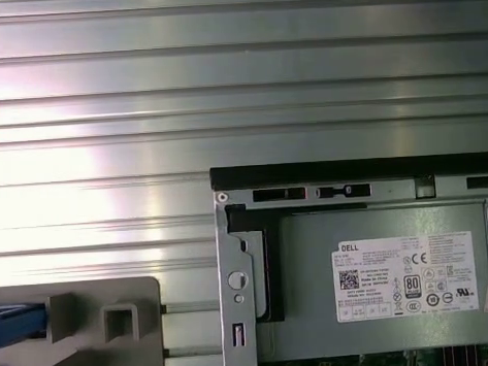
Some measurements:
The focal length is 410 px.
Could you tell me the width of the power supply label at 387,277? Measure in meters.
0.041
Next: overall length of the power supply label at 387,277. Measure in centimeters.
7.7
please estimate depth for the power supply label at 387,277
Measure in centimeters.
21.8
